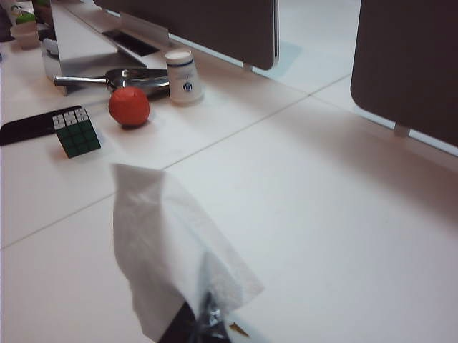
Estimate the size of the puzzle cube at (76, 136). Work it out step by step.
Actual size ≈ 7.6 cm
Opposite edges: (67, 112), (83, 153)
Size in the image = √((83 - 67)² + (153 - 112)²) = 44 px
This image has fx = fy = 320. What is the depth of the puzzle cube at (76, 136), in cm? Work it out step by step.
Depth = focal length × actual size / size in the image = 320 × 7.6 / 44 = 55.3 cm
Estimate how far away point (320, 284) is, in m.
0.347
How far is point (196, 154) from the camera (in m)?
0.550
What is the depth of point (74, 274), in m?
0.385
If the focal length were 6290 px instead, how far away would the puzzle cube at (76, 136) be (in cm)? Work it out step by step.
Depth = focal length × actual size / size in the image = 6290 × 7.6 / 44 = 1086.5 cm
